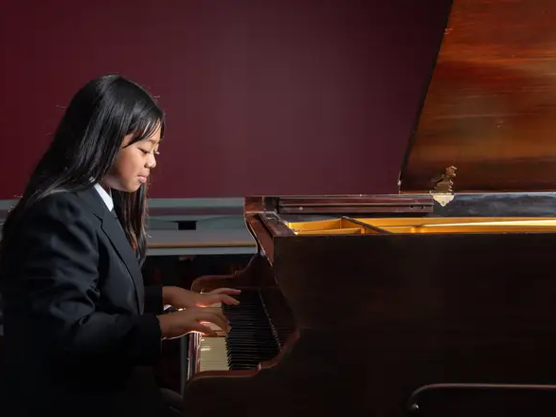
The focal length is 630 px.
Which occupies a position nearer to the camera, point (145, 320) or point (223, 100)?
point (145, 320)

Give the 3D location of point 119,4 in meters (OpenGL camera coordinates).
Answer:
(-0.84, 1.08, -3.34)

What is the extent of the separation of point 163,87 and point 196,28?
1.20 feet

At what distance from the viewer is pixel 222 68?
3450 millimetres

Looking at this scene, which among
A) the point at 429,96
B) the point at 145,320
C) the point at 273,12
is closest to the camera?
the point at 145,320

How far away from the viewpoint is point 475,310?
3.06 ft

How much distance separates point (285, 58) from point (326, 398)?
2805 millimetres

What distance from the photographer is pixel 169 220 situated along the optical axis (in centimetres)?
333

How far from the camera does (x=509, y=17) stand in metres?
1.41

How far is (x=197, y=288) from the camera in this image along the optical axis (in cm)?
162

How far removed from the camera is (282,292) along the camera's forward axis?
0.92 meters

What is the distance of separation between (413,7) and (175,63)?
1.38 m

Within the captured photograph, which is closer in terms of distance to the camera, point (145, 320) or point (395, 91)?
point (145, 320)

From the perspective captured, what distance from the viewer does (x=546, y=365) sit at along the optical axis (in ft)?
3.07

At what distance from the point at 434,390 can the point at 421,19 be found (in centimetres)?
304

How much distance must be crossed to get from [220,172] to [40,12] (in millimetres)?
1253

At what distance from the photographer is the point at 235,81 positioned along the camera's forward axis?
137 inches

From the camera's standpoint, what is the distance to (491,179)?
1.66m

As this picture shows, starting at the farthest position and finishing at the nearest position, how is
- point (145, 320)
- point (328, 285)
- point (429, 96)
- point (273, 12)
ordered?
point (273, 12)
point (429, 96)
point (145, 320)
point (328, 285)

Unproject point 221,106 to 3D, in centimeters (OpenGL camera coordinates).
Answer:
(-31, 56, -347)

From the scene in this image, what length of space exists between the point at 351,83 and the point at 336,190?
0.60m

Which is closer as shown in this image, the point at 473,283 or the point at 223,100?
the point at 473,283

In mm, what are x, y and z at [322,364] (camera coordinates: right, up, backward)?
(64, -226, -913)
